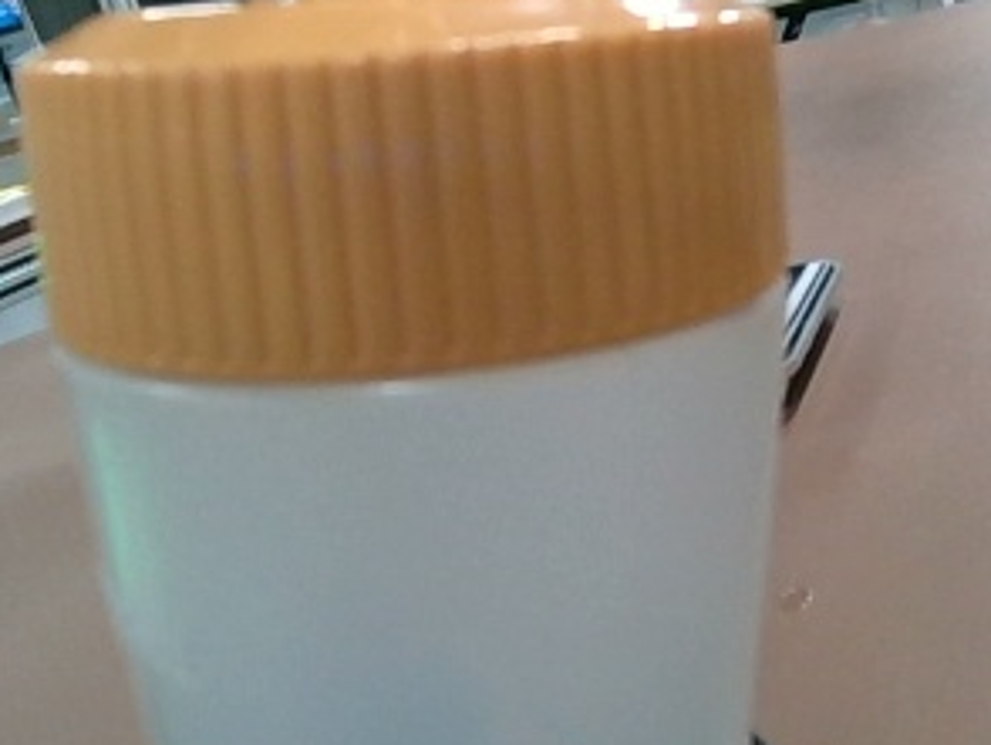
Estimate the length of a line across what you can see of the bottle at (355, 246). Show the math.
True size ≈ 4.9 cm
Edge pixels: (45, 246), (783, 246)
Size in pixels = 783 − 45 = 738 px
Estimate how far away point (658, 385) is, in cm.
8.5
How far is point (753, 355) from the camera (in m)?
0.091
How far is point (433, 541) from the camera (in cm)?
8.0
